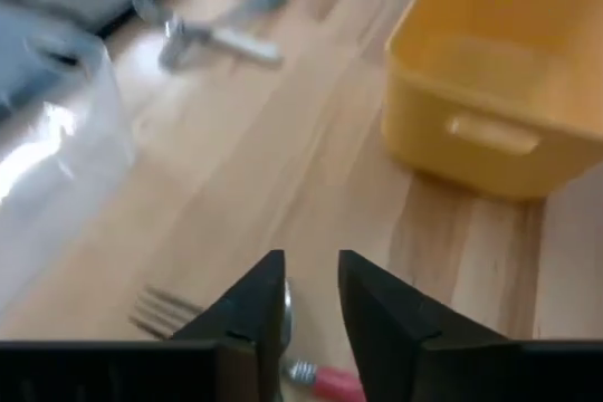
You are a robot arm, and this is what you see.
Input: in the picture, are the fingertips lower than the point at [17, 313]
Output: No.
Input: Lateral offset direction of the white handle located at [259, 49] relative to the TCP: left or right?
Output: Confirmed: left.
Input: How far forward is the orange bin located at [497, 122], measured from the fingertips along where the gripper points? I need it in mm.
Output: Close to 99 millimetres.
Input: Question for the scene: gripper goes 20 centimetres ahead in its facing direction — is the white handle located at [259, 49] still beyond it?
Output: yes
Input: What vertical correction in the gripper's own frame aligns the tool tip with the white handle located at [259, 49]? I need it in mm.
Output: It's 76 millimetres up in the gripper's frame.
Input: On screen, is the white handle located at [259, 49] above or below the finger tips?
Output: The white handle located at [259, 49] appears above the finger tips in the image.
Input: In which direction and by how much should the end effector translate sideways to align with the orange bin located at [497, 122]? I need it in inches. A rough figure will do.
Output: Roughly 4 inches to the right.
